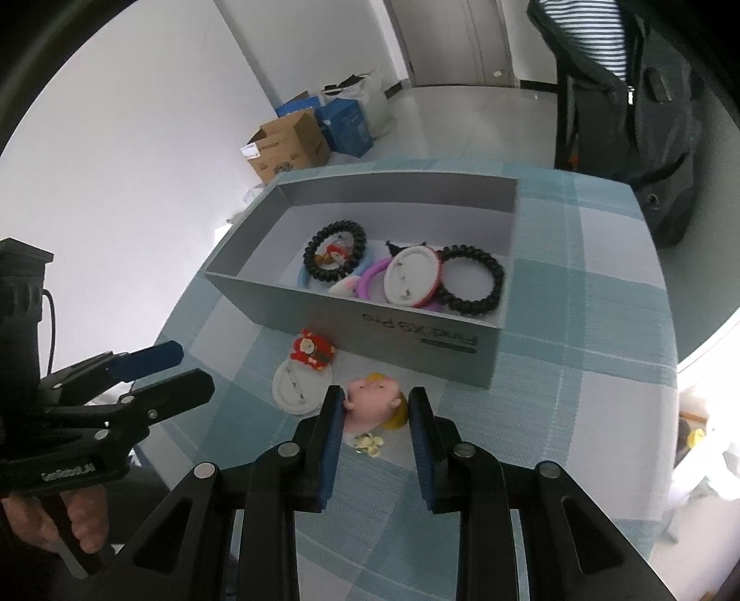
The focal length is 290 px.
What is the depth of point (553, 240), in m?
0.17
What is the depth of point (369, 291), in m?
0.18
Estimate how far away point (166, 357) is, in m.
0.16
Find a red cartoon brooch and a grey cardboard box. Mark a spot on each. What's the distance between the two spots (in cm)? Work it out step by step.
Red cartoon brooch: at (314, 351), depth: about 16.0 cm
Grey cardboard box: at (440, 209), depth: about 16.8 cm
Difference in the image plane: about 11.6 cm
Depth difference = 16.8 - 16.0 = 0.8 cm
Total distance = sqrt(difference in the image plane^2 + depth difference^2) = sqrt(11.6^2 + 0.8^2) = 11.6 cm
